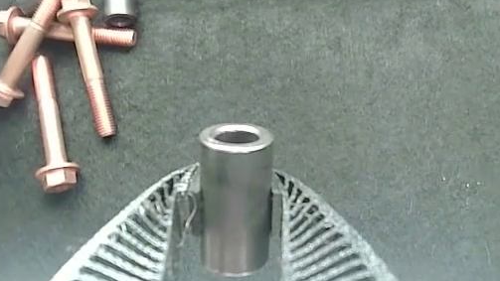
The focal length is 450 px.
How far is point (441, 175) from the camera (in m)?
0.219
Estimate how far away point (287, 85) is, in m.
0.240
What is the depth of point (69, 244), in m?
0.226
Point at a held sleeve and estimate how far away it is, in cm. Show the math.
Position in the image: (236, 224)
Edges: (236, 124), (236, 275)
Span in the image = 275 − 124 = 151 px
Physical span ≈ 4.0 cm
Distance = focal length × physical span ÷ span in the image = 450 × 4.0 ÷ 151 = 11.9 cm
